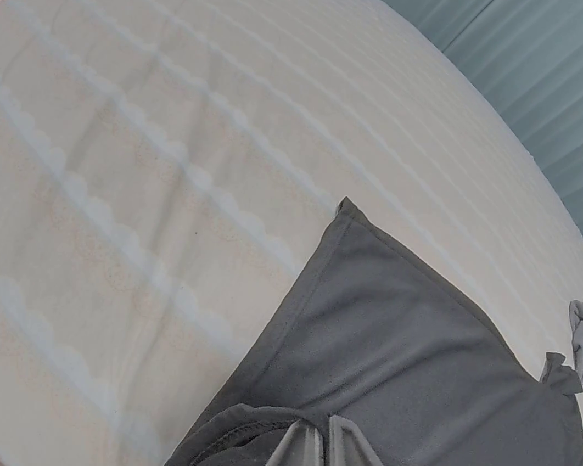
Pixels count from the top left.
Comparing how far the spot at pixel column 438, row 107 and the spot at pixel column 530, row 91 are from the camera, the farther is the spot at pixel column 530, row 91.
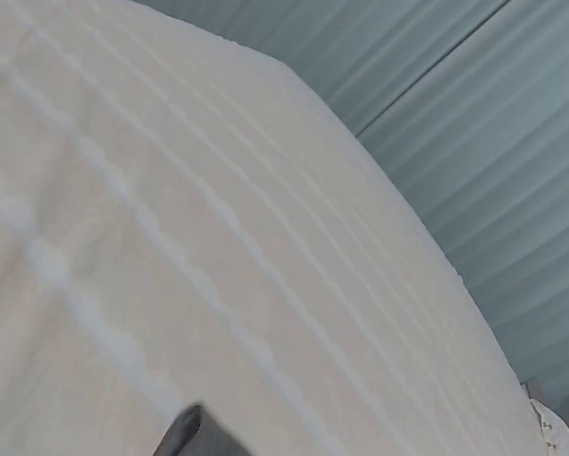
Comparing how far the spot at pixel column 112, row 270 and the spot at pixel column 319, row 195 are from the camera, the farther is the spot at pixel column 319, row 195.
